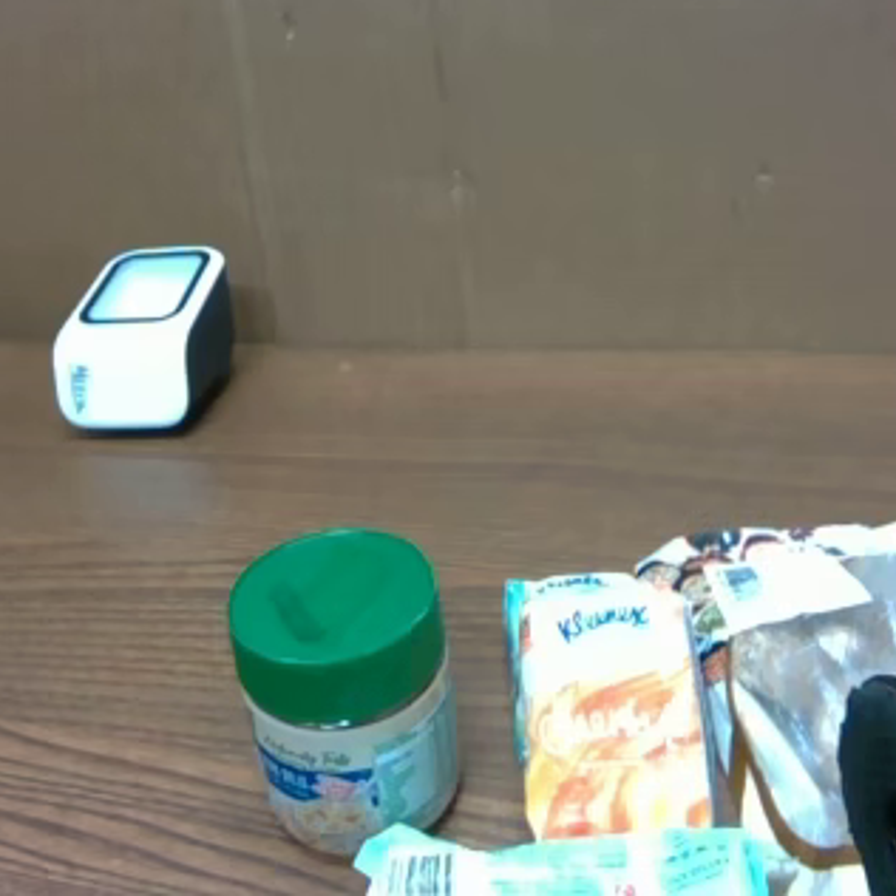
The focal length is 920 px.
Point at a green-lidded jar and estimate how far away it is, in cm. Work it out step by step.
Position in the image: (338, 639)
Endpoints: (250, 707), (446, 675)
Span in the image = √((446 − 250)² + (707 − 675)²) = 199 px
Actual span ≈ 5.8 cm
Distance = focal length × actual span / span in the image = 920 × 5.8 / 199 = 26.8 cm
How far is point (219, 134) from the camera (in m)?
0.64
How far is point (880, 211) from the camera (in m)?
0.54
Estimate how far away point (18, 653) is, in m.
0.40
